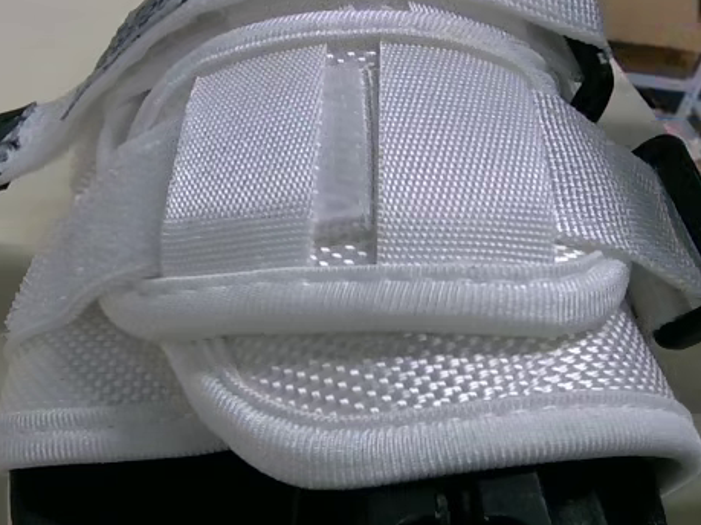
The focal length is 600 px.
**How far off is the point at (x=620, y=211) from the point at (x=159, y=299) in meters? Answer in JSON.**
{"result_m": 0.055}

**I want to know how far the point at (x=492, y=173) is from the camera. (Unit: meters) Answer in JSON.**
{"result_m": 0.068}

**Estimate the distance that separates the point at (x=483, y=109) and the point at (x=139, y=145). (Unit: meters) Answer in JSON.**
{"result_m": 0.044}

